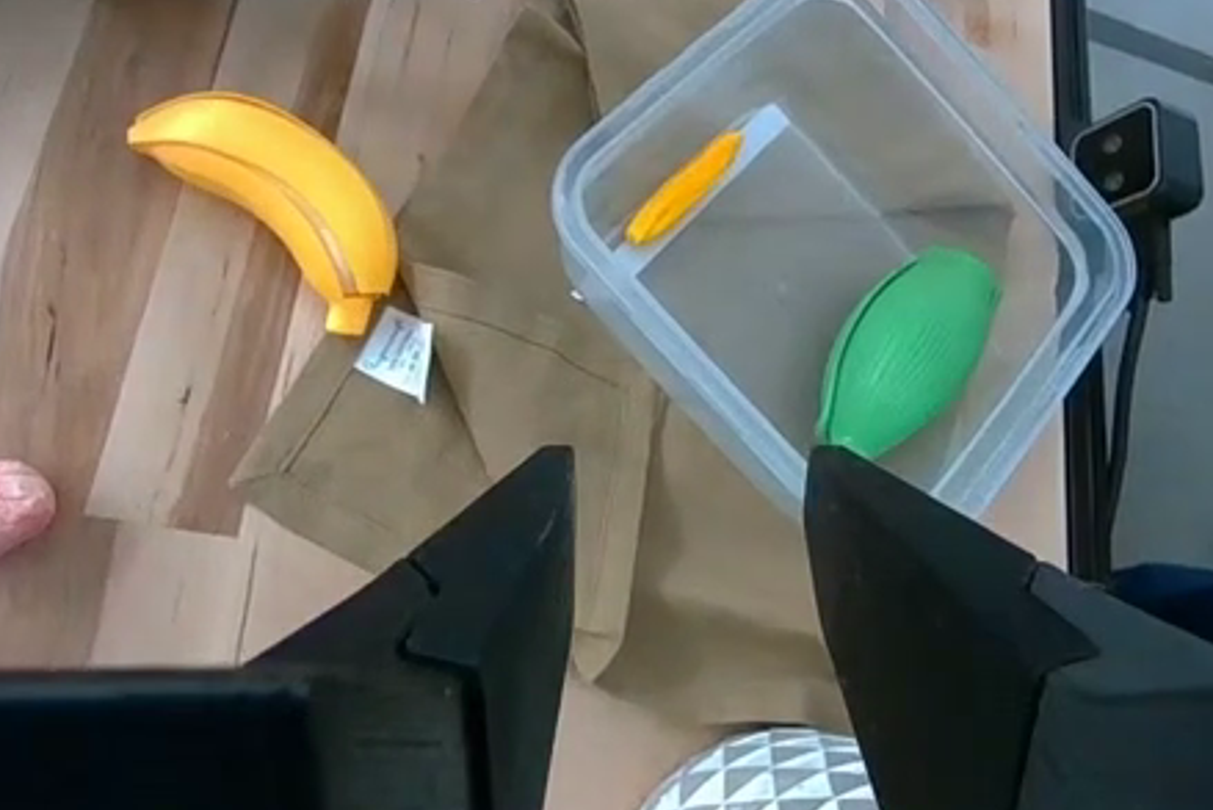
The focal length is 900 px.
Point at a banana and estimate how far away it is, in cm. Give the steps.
Location: (236, 147)
Opposite edges: (181, 97), (388, 292)
Span in pixels = √((388 - 181)² + (292 - 97)²) = 284 px
Physical span ≈ 9.0 cm
Depth = focal length · physical span / span in pixels = 900 · 9.0 / 284 = 28.5 cm
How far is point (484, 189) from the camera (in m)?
0.331
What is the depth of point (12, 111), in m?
0.289
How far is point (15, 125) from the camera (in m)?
0.288
